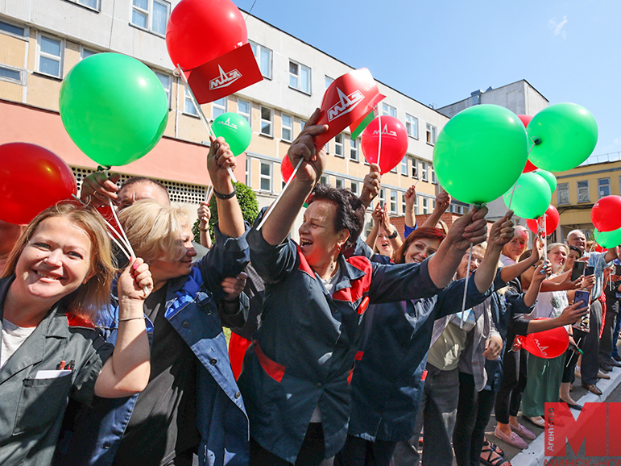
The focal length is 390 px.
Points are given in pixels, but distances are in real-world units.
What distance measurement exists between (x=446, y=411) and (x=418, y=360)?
26.5 inches

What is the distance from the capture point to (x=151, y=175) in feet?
36.1

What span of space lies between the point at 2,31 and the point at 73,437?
46.1 feet

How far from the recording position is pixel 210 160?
5.23 feet

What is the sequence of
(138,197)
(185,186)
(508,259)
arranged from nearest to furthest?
(138,197) → (508,259) → (185,186)

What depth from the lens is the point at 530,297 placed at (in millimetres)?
3491

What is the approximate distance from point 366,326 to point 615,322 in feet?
24.2

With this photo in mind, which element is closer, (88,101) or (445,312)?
(88,101)

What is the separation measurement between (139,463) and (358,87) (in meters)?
1.79

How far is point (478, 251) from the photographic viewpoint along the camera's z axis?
3380mm

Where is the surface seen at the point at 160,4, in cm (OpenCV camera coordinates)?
(-563, -859, 1454)

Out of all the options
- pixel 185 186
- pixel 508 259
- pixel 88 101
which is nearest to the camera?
pixel 88 101

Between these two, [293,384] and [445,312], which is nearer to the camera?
[293,384]

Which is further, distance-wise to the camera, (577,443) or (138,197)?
(577,443)

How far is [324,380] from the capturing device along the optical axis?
1807 millimetres

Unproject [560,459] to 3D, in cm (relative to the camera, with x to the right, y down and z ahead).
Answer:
(233, 210, 365)

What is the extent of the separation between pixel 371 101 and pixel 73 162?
431 inches

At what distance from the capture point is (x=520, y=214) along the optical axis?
3.34 meters

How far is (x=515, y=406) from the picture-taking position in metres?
4.13

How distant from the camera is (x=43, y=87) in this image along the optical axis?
11493mm

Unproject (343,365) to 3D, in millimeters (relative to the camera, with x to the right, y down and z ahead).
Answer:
(160, 645, 1895)

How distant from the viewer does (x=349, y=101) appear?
5.16 ft

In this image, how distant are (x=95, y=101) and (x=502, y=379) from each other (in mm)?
3904
